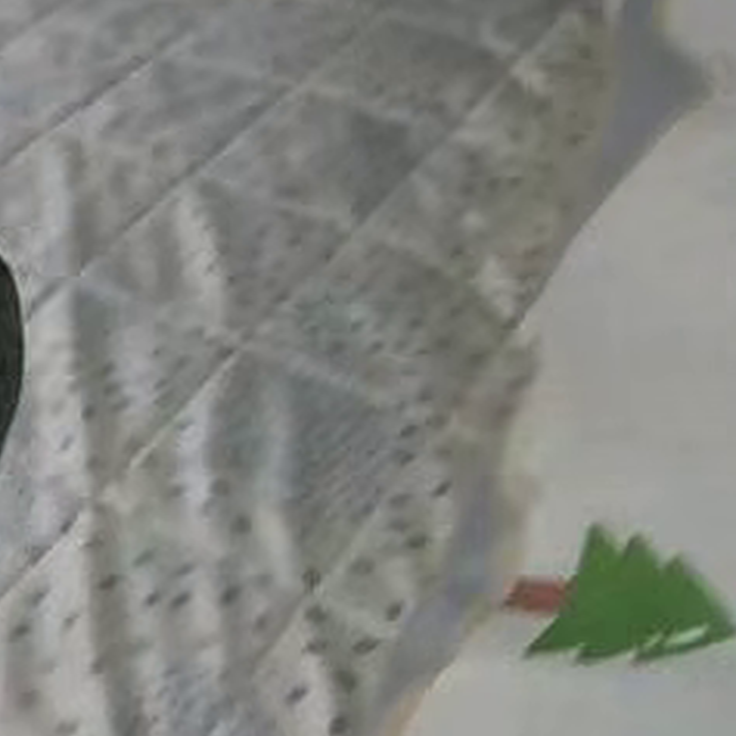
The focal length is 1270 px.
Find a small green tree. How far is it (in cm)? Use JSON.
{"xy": [622, 600], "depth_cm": 30.5}
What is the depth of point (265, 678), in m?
0.429
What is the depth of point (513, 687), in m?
0.300
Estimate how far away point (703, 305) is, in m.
0.365
